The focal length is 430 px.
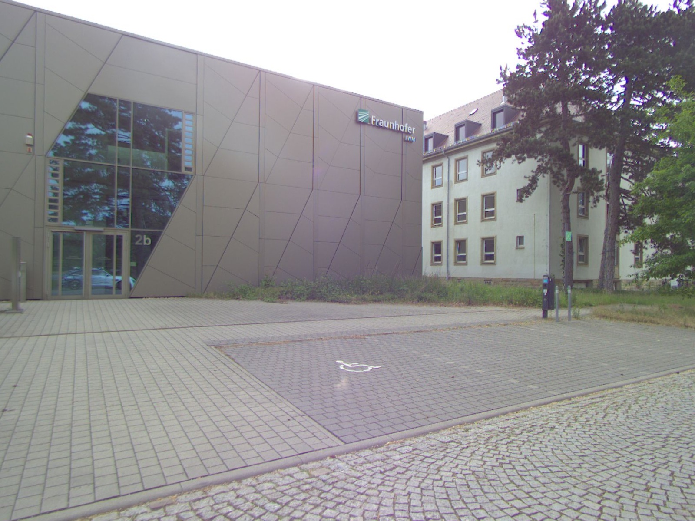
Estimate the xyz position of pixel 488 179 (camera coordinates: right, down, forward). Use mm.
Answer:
(11407, -6329, 34912)

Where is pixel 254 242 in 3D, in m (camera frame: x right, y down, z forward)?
(-4.16, -0.80, 19.00)

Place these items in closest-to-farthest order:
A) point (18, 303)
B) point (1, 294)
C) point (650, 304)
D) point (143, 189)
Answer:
point (18, 303) → point (1, 294) → point (650, 304) → point (143, 189)

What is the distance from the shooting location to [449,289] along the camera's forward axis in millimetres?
19283

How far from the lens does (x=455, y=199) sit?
127 feet

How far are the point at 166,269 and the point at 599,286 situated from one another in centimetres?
2344

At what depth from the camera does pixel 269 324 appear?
35.3 ft

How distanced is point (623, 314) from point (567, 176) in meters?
14.0

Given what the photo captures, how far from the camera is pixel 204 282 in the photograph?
17857mm

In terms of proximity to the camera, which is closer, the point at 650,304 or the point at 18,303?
the point at 18,303

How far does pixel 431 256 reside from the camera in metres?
40.7

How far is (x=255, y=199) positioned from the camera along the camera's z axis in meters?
19.1

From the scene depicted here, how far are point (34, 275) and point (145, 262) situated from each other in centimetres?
359

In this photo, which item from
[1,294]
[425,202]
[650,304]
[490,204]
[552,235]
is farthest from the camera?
[425,202]

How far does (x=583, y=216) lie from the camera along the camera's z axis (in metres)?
33.2

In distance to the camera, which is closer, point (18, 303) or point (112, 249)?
point (18, 303)

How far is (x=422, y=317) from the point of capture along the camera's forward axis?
42.3 feet

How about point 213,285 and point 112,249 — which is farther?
point 213,285

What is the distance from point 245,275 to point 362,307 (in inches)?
256

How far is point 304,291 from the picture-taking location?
17.6 m

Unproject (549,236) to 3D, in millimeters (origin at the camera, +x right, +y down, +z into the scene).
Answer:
(14346, -1631, 30805)

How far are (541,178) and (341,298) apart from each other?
835 inches

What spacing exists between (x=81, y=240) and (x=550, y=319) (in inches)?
641
